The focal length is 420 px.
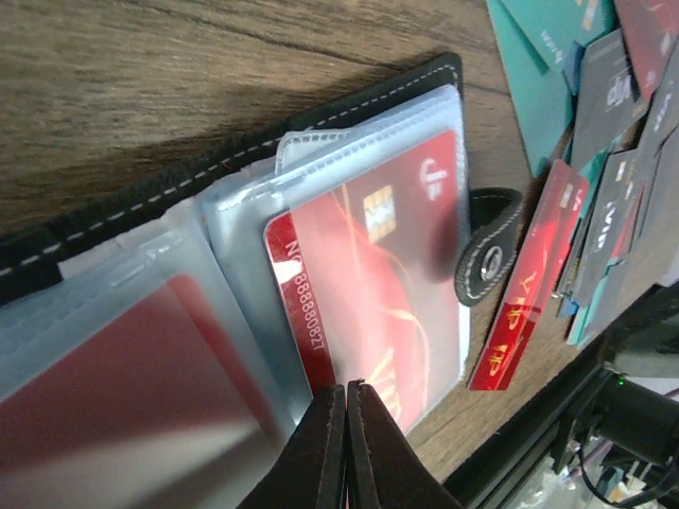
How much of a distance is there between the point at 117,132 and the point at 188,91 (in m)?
0.013

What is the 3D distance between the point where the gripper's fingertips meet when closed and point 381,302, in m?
0.026

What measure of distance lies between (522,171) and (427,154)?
0.272 ft

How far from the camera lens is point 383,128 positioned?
0.083m

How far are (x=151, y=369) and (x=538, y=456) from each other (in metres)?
0.359

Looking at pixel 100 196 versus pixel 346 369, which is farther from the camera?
pixel 346 369

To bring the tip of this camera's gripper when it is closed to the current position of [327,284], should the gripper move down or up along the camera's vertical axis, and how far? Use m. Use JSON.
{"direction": "up", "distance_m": 0.029}

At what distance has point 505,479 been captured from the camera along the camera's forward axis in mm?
286

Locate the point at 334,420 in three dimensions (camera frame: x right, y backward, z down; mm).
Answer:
(-2, -75, 29)

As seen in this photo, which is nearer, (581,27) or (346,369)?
(346,369)

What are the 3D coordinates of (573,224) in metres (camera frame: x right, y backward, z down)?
(0.117, -0.210, -0.017)

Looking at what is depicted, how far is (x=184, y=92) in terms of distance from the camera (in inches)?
2.59

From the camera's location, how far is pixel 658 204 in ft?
1.192

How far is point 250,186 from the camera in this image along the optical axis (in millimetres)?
65

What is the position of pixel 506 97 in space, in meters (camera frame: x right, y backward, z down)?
(0.053, -0.134, -0.052)

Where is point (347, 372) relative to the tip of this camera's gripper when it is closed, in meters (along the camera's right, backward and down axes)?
(0.000, -0.001, -0.008)

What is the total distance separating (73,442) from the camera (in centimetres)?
5.5

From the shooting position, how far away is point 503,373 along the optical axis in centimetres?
21.2

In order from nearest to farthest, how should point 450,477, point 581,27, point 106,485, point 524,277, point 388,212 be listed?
point 106,485, point 388,212, point 581,27, point 524,277, point 450,477

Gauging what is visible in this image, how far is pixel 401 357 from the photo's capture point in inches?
4.37

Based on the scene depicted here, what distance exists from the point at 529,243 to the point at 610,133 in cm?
7.9

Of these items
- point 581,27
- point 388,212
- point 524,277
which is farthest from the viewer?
point 524,277

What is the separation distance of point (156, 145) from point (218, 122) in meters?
0.011

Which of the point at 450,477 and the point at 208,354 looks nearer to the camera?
the point at 208,354

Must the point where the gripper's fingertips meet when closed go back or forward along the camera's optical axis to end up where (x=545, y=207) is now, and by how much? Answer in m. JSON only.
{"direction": "forward", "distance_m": 0.082}

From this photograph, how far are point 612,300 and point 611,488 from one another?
0.655 meters

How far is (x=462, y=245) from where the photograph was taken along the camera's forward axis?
115mm
